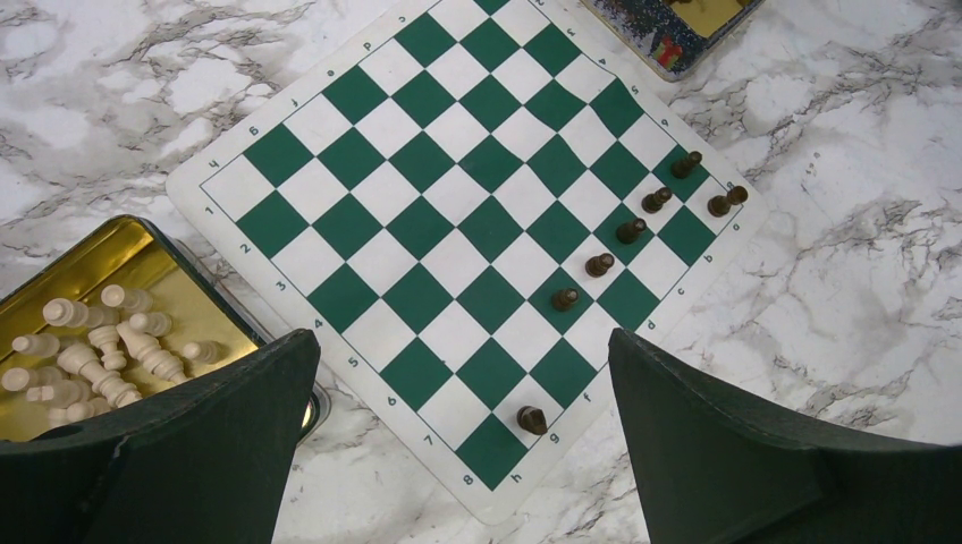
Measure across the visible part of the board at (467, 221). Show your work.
Actual span: about 33.5 cm
Endpoints: (324, 361), (630, 64)
Span in pixels = sqrt((630 - 324)^2 + (361 - 64)^2) = 426 px
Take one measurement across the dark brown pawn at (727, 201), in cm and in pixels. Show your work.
Actual span: about 3.3 cm
Endpoints: (709, 211), (747, 192)
Span in pixels = sqrt((747 - 709)^2 + (211 - 192)^2) = 42 px
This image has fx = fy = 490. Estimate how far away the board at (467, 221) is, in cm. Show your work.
Distance = focal length * actual span / span in pixels = 490 * 33.5 / 426 = 38.5 cm
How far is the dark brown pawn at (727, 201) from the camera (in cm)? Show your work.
Distance = focal length * actual span / span in pixels = 490 * 3.3 / 42 = 38.5 cm
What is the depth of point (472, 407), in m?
0.340
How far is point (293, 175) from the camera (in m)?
0.357
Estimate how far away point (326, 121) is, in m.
0.368
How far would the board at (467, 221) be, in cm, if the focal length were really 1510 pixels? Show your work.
Distance = focal length * actual span / span in pixels = 1510 * 33.5 / 426 = 118.7 cm
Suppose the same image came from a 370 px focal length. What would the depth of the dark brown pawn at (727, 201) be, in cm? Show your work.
Distance = focal length * actual span / span in pixels = 370 * 3.3 / 42 = 29.1 cm
